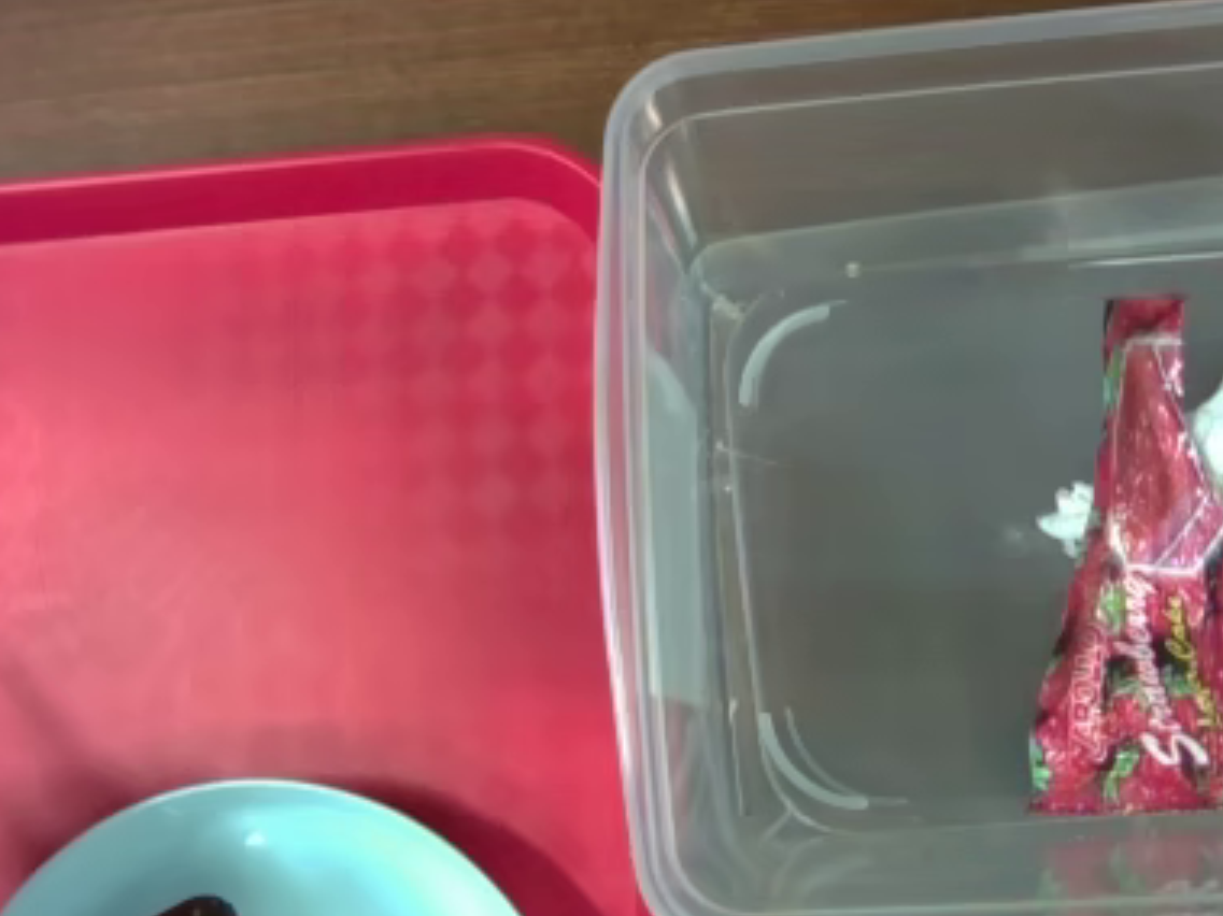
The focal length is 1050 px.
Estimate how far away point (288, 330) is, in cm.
32.4
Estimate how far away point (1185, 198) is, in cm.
30.0
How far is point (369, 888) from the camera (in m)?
0.294
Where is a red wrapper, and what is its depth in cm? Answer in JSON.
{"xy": [1134, 733], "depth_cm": 27.1}
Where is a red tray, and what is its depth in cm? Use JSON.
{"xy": [159, 414], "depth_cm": 32.3}
